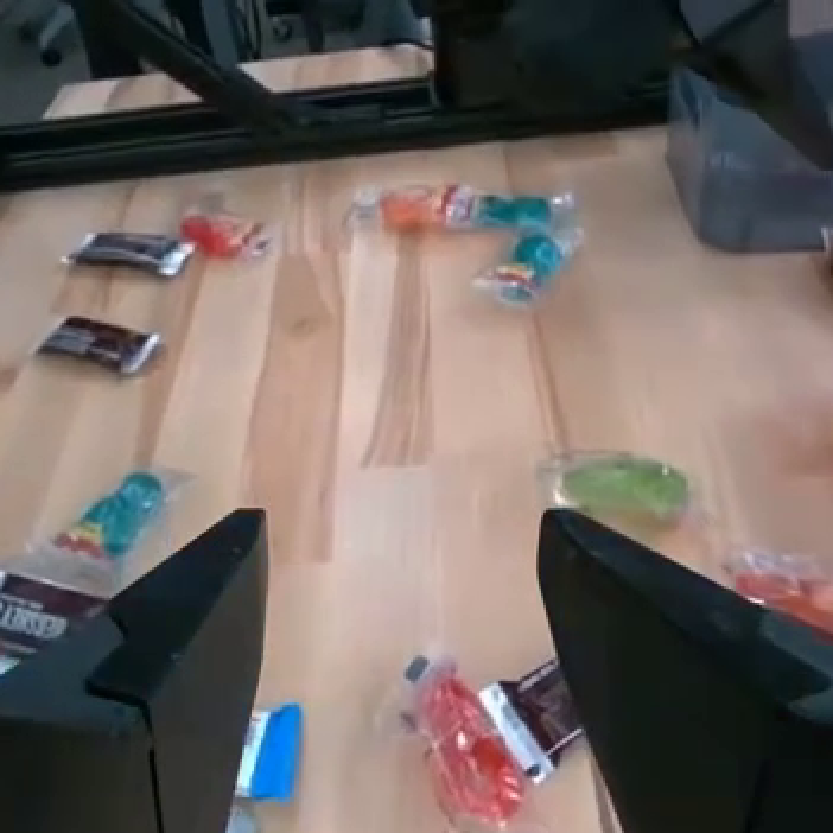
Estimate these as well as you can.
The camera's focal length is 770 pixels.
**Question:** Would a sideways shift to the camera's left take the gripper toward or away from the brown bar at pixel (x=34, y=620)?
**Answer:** Toward.

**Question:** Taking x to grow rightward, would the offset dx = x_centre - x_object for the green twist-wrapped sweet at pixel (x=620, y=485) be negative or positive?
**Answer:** Negative.

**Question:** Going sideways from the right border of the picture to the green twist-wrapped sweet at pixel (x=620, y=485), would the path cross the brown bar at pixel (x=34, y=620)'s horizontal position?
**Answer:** No.

